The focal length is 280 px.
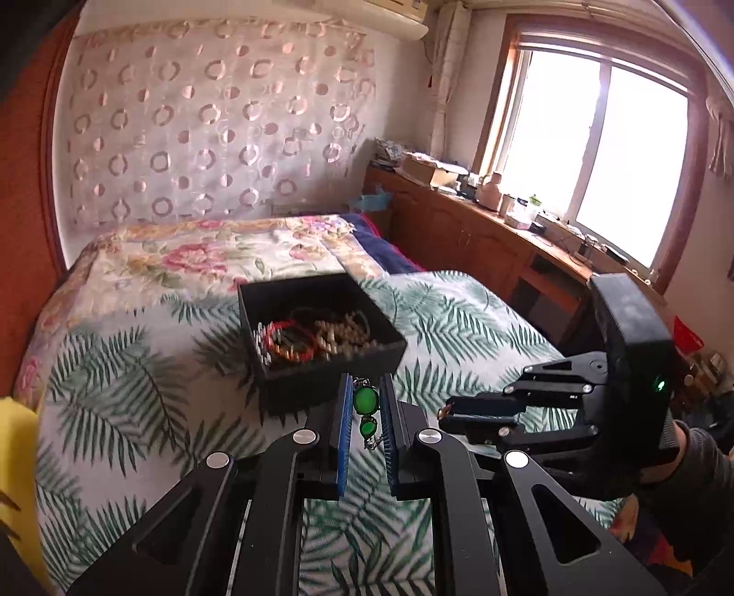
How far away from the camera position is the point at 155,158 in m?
1.245

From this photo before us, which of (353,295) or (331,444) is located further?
(353,295)

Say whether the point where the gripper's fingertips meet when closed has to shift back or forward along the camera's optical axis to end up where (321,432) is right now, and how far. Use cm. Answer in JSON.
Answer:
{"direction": "back", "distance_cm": 4.6}

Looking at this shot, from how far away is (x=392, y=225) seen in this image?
1.988 meters

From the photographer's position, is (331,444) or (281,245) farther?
(281,245)

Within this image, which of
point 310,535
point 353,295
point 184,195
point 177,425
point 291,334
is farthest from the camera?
point 184,195

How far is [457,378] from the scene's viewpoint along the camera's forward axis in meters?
0.299

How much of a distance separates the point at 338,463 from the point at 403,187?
1994 millimetres

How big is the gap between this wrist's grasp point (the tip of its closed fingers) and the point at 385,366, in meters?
0.123

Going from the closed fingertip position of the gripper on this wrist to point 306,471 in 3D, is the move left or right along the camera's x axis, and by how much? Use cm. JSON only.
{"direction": "left", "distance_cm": 1.7}

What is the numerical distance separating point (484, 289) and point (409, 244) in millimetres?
1456

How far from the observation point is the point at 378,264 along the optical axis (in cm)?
113.9

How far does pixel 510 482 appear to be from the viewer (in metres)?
0.056

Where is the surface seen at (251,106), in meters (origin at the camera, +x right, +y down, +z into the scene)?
(-0.764, -1.368, 1.393)

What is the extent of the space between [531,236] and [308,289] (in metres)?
1.365

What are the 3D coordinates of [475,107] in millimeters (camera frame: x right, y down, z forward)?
(810, -1513, 1563)

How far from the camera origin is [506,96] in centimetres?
140.0

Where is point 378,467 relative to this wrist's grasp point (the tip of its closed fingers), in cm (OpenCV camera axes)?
(1.0, 9.0, 7.1)

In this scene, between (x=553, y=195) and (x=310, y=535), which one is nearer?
(x=310, y=535)

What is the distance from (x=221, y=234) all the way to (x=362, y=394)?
1248 mm

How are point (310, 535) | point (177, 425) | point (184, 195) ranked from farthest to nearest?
point (184, 195)
point (177, 425)
point (310, 535)

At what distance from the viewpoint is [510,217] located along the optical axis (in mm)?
1315

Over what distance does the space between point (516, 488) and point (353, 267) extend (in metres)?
1.042

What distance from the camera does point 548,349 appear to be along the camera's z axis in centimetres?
38.0

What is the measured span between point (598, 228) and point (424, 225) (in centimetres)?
114.3

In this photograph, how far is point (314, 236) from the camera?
1266 mm

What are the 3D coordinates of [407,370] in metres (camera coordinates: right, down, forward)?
(0.044, 0.062, 0.297)
